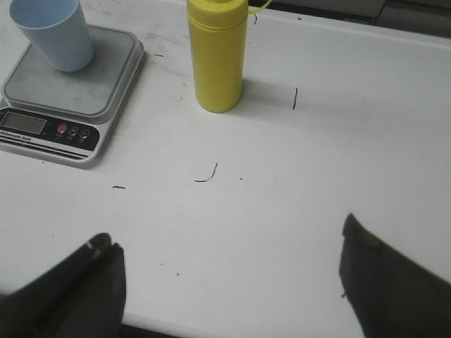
- Distance the end effector must still advance to draw even with the cup at x=53, y=26 (cm)?
- 29.4 centimetres
- How far away from the fingertips is the scale at x=58, y=115 (cm)?
- 39.2 centimetres
- To center the gripper on the cup at x=53, y=26, go left or right?
- left
